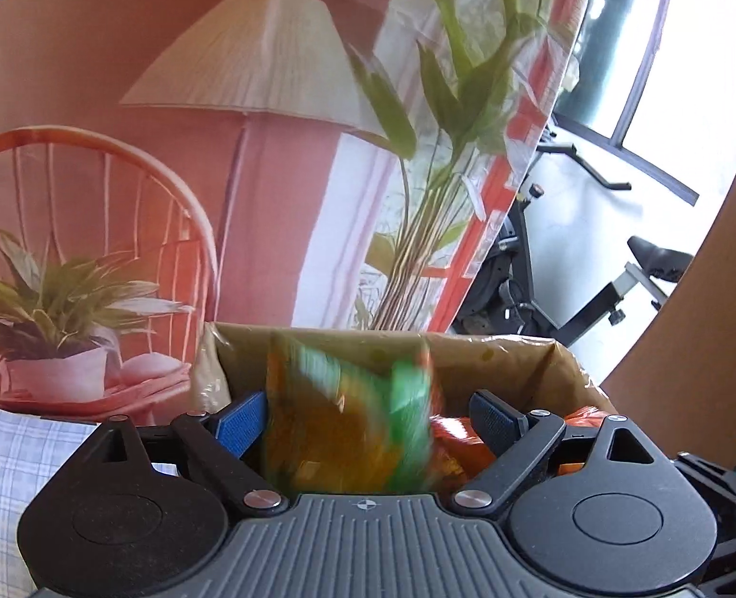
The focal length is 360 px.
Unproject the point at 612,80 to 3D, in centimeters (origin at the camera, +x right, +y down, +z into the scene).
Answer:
(110.5, -100.3, 110.3)

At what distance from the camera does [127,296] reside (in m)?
0.31

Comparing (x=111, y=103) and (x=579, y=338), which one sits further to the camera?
(x=579, y=338)

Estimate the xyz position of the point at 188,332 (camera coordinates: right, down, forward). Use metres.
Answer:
(-0.214, 0.039, 0.387)

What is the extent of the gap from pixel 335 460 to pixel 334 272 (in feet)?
1.19

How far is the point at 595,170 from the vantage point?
1.05 m

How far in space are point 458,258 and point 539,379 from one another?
0.34 meters

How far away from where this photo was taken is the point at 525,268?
112.6 centimetres

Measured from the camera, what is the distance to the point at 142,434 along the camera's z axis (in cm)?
8.0

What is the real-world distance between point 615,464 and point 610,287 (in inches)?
38.05

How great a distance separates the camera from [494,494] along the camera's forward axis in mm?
60

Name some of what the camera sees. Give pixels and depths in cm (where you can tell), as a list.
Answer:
- green chip bag (355,417)
- printed backdrop (231,177): 30.4 cm
- checked cloth (35,450)
- cardboard box (517,357): 27.3 cm

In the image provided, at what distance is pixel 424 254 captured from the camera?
529 millimetres

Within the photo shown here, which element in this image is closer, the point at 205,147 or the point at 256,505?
the point at 256,505

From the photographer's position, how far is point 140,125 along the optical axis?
22.2 cm

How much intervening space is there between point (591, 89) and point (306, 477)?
1848mm

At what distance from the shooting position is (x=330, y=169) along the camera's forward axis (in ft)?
1.19

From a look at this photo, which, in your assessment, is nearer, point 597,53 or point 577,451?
point 577,451
